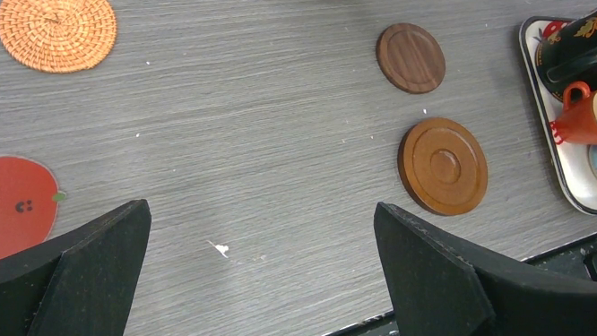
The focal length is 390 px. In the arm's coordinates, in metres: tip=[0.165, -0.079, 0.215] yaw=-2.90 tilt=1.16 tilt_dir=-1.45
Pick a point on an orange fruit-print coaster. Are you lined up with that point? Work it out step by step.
Orange fruit-print coaster: at (2, 208)
Spot straight below the gripper: (202, 242)
Gap right in the image ≈ -0.160 m
Gap up in the image ≈ 0.025 m
Image right, in the arm's axes = (cos(yaw), sin(yaw)) = (cos(-2.90), sin(-2.90)) = (-0.971, -0.239)
Image up, in the arm's axes = (-sin(yaw), cos(yaw)) = (0.239, -0.971)
Move = gap right × image right + gap up × image up = -0.160 × (-0.971, -0.239) + 0.025 × (0.239, -0.971) = (0.161, 0.014) m
Target = tip + move = (0.165, -0.079) + (0.161, 0.014) = (0.326, -0.065) m
Distance to move = √(0.161² + 0.014²) = 0.162 m
Lined up (within 0.02 m)? 0.162 ≥ 0.02, so no
